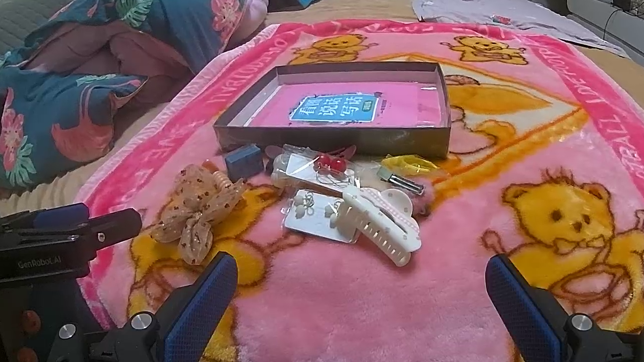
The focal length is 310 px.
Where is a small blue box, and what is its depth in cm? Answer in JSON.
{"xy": [244, 160], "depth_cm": 33.0}
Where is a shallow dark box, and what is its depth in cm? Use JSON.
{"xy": [334, 137], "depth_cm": 34.8}
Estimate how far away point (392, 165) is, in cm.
30.4
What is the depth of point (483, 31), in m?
0.77
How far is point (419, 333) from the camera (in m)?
0.20
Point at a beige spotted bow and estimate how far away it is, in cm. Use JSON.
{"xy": [198, 210], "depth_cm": 27.0}
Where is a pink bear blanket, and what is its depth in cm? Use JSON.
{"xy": [614, 122], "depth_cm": 38.7}
